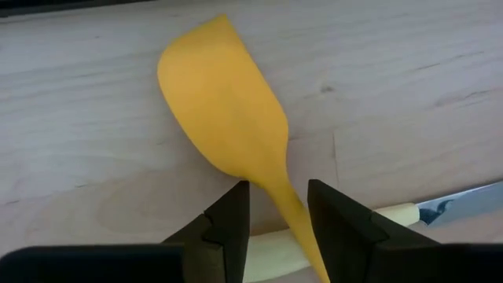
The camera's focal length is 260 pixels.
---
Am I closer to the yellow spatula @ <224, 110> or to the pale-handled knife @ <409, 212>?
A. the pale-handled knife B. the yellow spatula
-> B
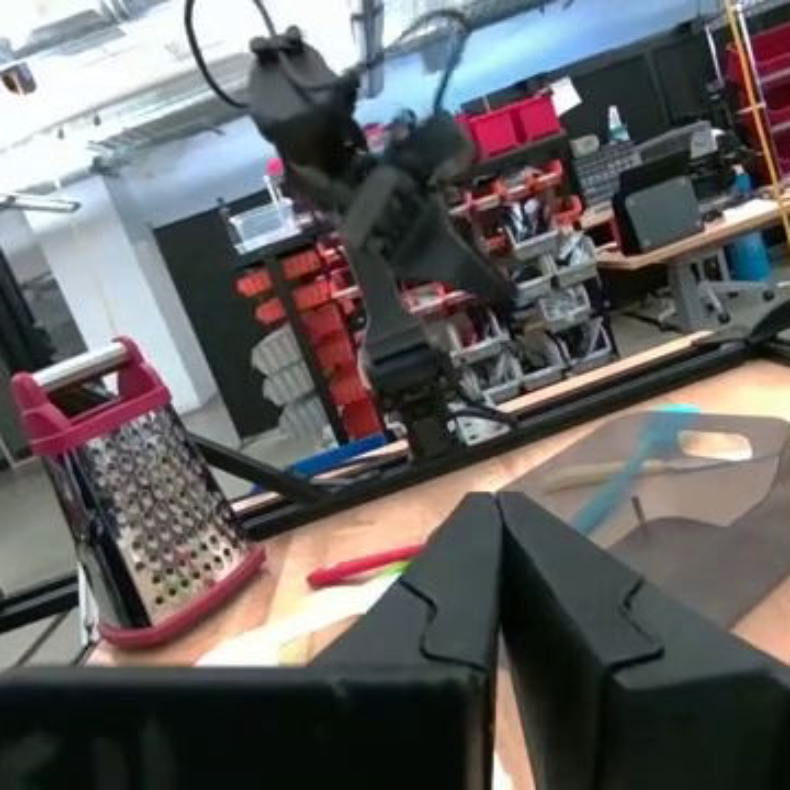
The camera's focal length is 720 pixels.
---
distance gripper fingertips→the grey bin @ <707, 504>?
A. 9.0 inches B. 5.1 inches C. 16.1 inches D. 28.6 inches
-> C
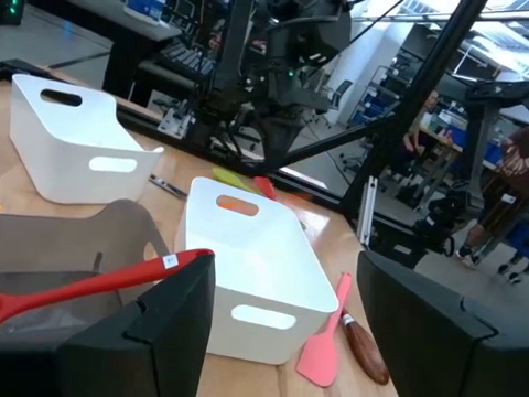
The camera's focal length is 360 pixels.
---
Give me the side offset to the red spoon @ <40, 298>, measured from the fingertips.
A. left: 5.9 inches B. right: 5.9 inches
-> A
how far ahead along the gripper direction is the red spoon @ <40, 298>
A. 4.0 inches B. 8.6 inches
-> A
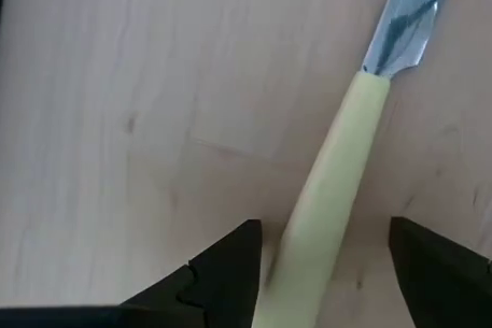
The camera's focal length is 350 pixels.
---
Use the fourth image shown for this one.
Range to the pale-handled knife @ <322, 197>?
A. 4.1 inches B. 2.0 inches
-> A
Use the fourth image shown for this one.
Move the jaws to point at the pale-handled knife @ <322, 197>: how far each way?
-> Left: 0.0 inches, then up: 0.4 inches
